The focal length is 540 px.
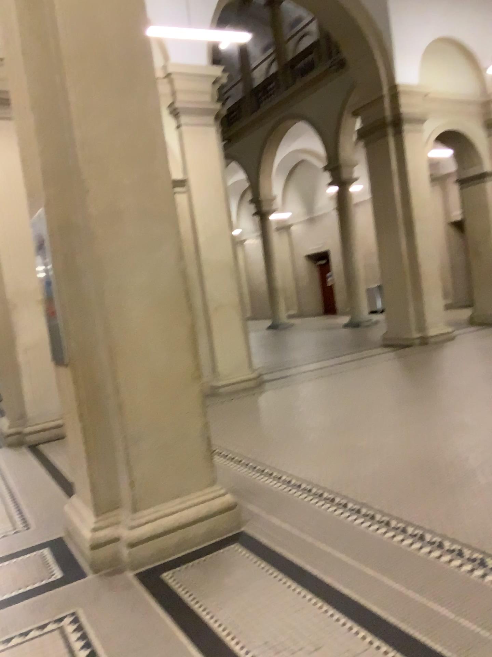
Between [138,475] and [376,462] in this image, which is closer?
[138,475]

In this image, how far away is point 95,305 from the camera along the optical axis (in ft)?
10.4

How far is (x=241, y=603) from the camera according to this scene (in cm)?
249

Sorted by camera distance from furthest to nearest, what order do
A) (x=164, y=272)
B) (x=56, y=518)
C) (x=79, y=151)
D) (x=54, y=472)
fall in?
(x=54, y=472), (x=56, y=518), (x=164, y=272), (x=79, y=151)

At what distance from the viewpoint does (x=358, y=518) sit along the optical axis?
3.19m

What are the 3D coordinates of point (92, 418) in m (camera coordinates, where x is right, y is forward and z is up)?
(-0.92, 3.25, -0.58)

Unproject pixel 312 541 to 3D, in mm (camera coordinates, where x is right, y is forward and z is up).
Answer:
(376, 2984, -1220)

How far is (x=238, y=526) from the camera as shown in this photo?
3.29 metres

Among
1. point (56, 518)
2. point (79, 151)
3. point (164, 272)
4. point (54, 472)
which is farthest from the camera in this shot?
point (54, 472)

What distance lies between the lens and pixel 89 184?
3.05m

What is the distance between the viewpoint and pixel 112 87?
3104 millimetres

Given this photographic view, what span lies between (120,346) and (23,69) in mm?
1664

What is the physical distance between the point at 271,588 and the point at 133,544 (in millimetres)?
920

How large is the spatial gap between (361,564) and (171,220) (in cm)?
218

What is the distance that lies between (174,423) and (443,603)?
5.59 feet

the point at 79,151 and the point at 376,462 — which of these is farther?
the point at 376,462

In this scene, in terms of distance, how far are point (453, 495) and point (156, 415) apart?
6.25 ft

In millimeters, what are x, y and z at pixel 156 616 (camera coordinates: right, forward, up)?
(-408, 2480, -1356)

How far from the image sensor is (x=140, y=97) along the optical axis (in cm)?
317

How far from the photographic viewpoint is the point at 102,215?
10.1 ft

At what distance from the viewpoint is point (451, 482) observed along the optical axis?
3545 millimetres

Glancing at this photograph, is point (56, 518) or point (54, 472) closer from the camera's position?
point (56, 518)

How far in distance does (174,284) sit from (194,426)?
0.88 meters
